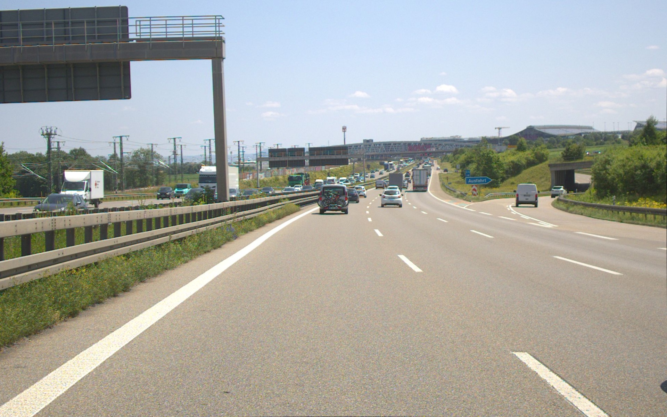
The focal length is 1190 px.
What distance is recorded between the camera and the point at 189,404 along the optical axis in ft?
28.2

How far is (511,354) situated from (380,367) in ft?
4.87

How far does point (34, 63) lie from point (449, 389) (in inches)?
1881

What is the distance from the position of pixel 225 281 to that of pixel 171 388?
35.6 ft

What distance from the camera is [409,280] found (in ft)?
69.1

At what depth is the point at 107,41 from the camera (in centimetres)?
5391

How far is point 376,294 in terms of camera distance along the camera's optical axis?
18.0 metres

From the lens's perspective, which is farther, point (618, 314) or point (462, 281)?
point (462, 281)

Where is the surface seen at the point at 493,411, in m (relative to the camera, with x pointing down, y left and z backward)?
(1.46, -1.15, -8.43)

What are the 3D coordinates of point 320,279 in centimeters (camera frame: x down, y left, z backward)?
(133, 20, -2105)

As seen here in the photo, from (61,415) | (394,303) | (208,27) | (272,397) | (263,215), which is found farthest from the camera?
(208,27)

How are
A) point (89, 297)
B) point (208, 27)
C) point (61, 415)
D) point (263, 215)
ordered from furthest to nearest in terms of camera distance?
point (208, 27)
point (263, 215)
point (89, 297)
point (61, 415)

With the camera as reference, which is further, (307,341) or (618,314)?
(618,314)

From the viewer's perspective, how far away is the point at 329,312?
50.1ft

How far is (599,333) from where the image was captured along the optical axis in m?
13.2

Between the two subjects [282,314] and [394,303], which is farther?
[394,303]

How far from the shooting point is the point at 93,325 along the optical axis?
44.7ft

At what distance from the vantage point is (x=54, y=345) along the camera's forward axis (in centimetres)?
1179

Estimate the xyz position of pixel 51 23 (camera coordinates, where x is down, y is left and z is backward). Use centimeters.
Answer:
(-835, 1305, -5545)

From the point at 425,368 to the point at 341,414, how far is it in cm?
228

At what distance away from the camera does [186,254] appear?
24546mm

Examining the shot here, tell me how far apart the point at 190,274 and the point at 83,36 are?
34322 mm

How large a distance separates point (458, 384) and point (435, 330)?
377 cm
